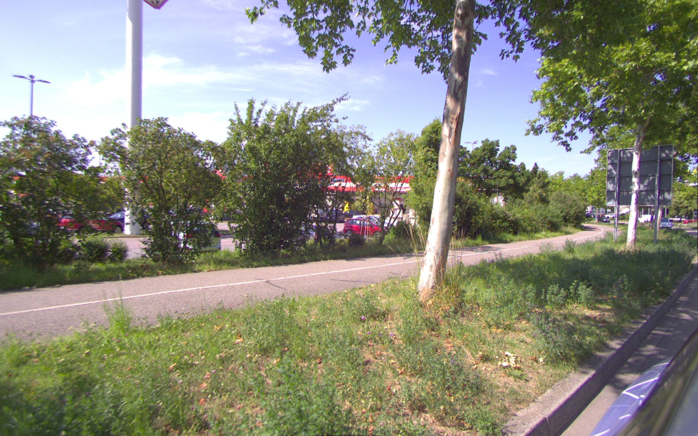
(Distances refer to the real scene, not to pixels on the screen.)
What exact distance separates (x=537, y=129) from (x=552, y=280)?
1296 centimetres

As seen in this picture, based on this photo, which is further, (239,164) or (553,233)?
(553,233)

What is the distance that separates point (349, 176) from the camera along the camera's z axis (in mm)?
13423

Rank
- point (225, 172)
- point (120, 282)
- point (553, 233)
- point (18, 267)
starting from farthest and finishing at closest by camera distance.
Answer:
point (553, 233)
point (225, 172)
point (18, 267)
point (120, 282)

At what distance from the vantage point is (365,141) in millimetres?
13976

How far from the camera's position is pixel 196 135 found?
1107 cm

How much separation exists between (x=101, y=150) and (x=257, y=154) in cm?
383

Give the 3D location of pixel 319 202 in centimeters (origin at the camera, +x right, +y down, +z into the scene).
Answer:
(-93, -40, 1329)

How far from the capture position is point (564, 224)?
32.7 metres

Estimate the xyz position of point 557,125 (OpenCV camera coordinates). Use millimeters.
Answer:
(9592, -3811, 16241)

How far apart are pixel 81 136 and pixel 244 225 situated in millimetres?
5033

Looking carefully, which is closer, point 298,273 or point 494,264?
point 298,273

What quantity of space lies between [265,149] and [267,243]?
3.07 metres

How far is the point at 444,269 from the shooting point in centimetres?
939

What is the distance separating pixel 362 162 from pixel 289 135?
3.96 m

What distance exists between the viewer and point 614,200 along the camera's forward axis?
68.2ft

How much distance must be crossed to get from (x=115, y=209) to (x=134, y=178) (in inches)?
49.3

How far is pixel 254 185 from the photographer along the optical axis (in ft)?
37.3

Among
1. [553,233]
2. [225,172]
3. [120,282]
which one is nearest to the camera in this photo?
[120,282]

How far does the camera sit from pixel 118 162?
9.41m

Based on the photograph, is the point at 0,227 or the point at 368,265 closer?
the point at 0,227

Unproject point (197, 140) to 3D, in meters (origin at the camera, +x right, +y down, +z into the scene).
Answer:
(-4.09, -1.96, 10.07)

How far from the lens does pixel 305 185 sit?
41.5 ft
